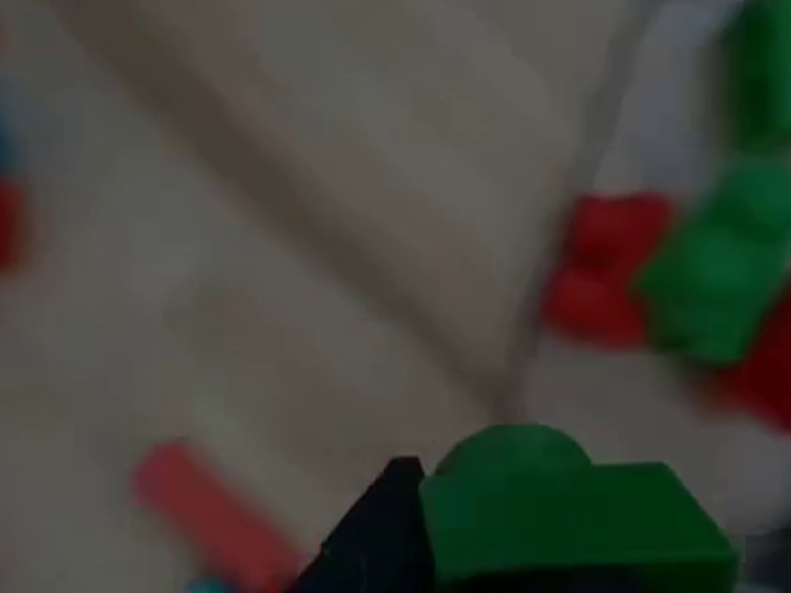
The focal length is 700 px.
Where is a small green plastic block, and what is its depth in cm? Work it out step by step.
Pixel: (708, 285)
Edges: (671, 352), (774, 161)
Size in the image = sqrt((774 - 671)**2 + (352 - 161)**2) = 217 px
Real size ~ 8.3 cm
Depth = focal length * real size / size in the image = 700 * 8.3 / 217 = 26.8 cm
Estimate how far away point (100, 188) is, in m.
0.32
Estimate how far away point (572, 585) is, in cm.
6.7
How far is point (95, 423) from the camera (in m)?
0.32
